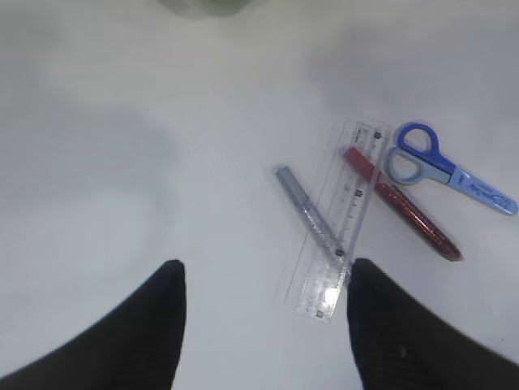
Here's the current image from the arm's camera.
Q: How far to go forward till I'm level with the ruler located at 336,220? Roughly is fine. Say it as you would aloud.
A: Nineteen centimetres
Q: Give the lateral move that would center the gripper on the ruler located at 336,220. Roughly is fine. Say it as you would aloud.
A: Right: six centimetres
